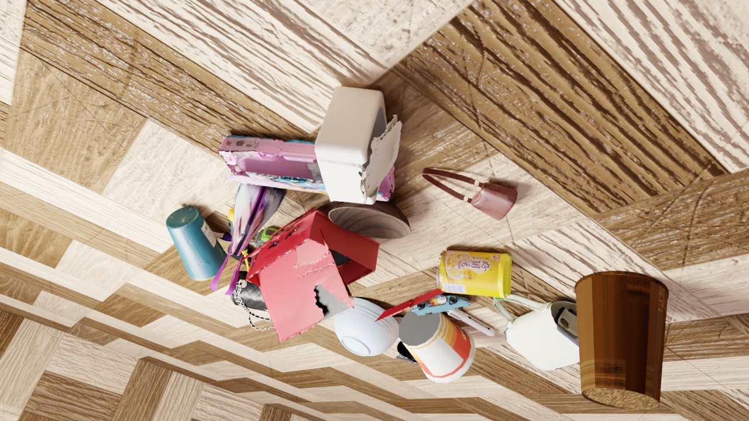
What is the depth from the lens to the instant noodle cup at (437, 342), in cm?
107.9
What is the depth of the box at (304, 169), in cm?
70.3
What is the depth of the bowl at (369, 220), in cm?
76.7
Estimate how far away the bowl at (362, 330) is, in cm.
114.6
